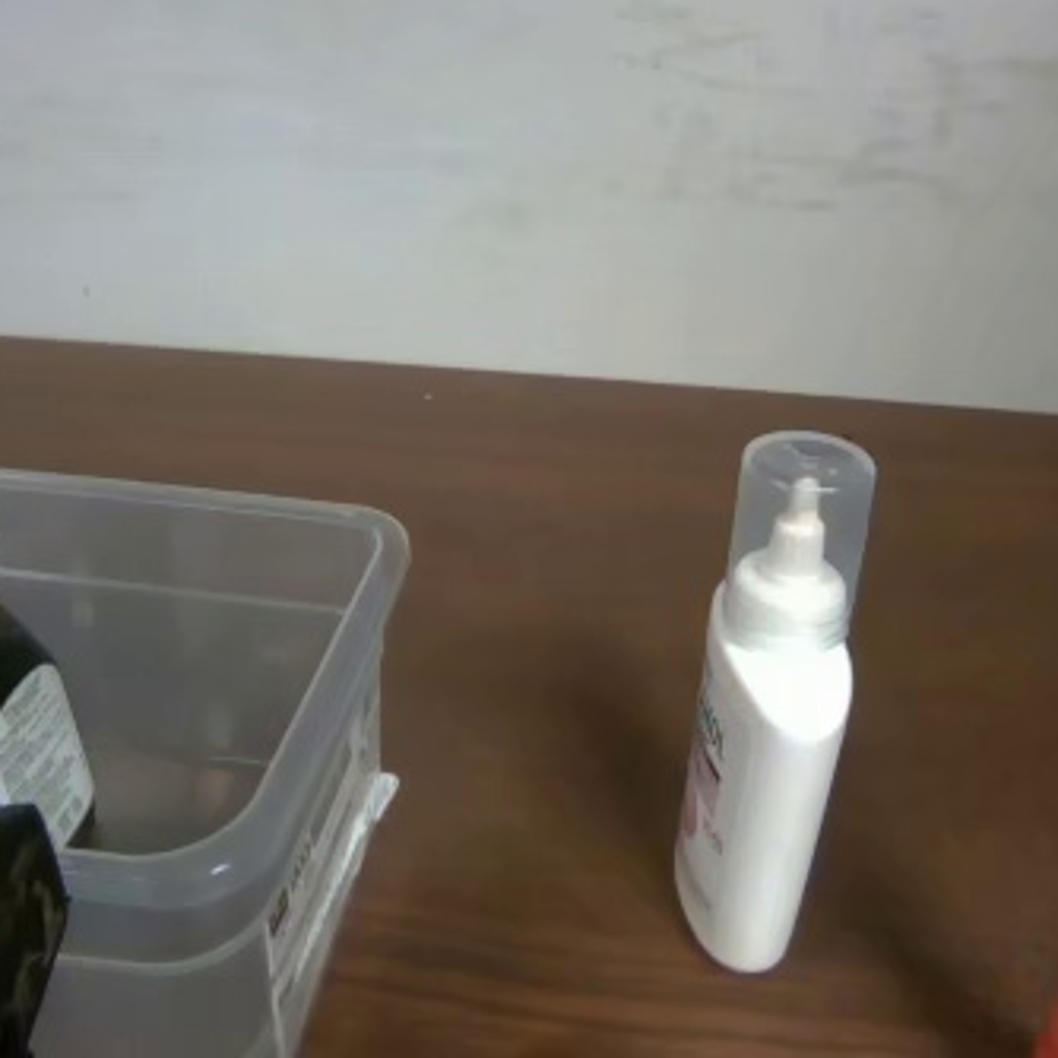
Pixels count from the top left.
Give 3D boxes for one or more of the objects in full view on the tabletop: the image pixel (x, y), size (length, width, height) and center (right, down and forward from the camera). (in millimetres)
white spray bottle: [777, 685]; [32, 29, 123]; [56, 62, 260] mm

